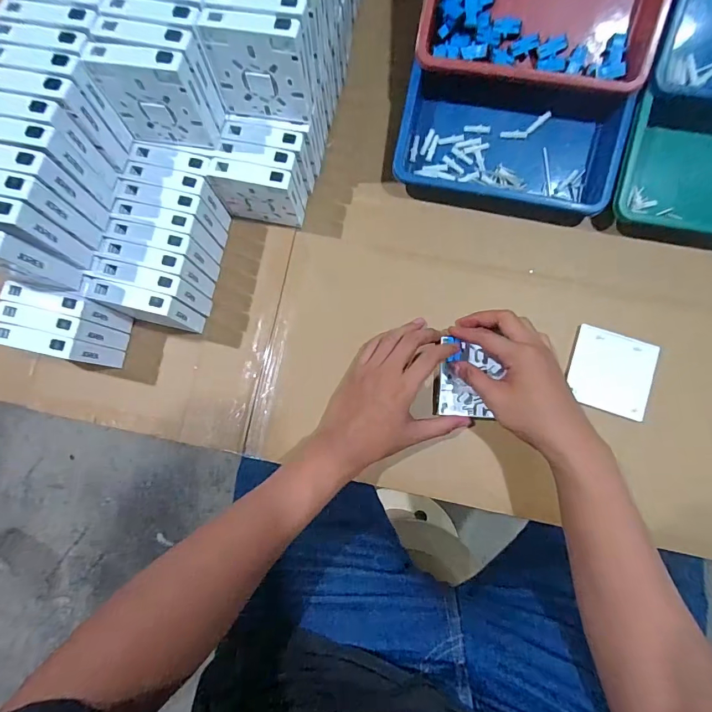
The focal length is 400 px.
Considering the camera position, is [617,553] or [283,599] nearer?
[617,553]

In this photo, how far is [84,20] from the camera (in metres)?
0.341

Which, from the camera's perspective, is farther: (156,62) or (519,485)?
(519,485)

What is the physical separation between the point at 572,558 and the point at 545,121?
1.521ft

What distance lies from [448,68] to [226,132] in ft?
0.825

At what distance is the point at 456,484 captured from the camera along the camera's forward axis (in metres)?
0.446

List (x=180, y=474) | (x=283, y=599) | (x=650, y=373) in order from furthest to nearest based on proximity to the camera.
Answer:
(x=180, y=474), (x=650, y=373), (x=283, y=599)

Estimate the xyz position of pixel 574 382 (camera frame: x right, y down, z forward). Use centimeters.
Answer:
(24.2, 3.0, 44.6)

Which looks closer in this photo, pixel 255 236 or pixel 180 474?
pixel 255 236

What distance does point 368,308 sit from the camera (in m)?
0.504

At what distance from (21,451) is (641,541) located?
1.528 m

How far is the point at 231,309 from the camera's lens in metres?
0.477

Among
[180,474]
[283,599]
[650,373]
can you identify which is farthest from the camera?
[180,474]

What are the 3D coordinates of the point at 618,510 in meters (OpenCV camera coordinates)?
(0.216, 0.127, 0.330)

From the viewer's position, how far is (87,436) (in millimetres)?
1211

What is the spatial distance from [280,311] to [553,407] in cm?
30.8

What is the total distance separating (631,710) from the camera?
0.315 meters

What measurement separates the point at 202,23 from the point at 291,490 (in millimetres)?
407

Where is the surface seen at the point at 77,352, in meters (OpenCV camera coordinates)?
(-0.279, -0.004, 0.404)

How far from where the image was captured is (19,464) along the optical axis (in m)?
1.201

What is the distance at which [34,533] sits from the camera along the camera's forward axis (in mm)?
1142

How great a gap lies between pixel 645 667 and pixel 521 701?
0.333ft

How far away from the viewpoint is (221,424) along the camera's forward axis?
0.459 meters
